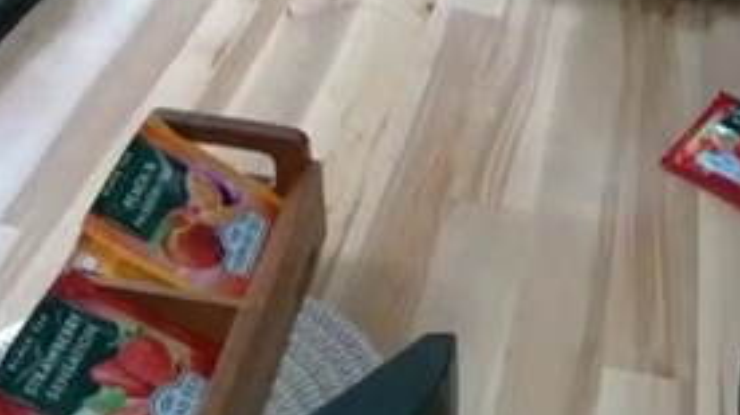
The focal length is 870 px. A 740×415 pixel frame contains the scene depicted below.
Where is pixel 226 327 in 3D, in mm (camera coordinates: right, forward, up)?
(-53, 346, -46)

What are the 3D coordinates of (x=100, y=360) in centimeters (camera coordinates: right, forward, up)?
(-9.3, 33.1, -5.5)

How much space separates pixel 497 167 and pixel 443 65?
0.09m

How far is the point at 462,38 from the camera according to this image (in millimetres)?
552

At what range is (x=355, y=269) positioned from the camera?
0.42 m

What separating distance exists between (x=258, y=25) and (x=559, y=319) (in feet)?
0.91

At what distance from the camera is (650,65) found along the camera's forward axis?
1.745 feet

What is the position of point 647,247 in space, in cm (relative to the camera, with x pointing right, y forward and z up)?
(14.1, 42.8, -2.0)

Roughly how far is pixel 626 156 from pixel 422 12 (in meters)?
0.17

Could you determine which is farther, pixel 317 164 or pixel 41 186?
pixel 41 186

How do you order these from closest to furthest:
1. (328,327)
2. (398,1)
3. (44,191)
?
1. (328,327)
2. (44,191)
3. (398,1)

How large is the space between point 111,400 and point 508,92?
0.29 meters

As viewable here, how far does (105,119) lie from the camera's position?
50.1 centimetres

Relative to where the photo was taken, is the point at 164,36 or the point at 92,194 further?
the point at 164,36

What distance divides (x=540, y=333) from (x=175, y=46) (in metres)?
0.29

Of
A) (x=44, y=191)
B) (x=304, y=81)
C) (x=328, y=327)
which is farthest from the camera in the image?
(x=304, y=81)

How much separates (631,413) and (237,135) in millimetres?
206

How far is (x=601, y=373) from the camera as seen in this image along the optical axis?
0.38m

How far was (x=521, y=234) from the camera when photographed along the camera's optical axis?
43.6cm

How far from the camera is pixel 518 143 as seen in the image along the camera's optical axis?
1.585 feet

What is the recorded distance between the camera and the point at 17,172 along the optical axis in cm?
47.3

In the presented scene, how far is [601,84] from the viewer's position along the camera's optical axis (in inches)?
20.43

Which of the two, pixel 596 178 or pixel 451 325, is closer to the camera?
pixel 451 325
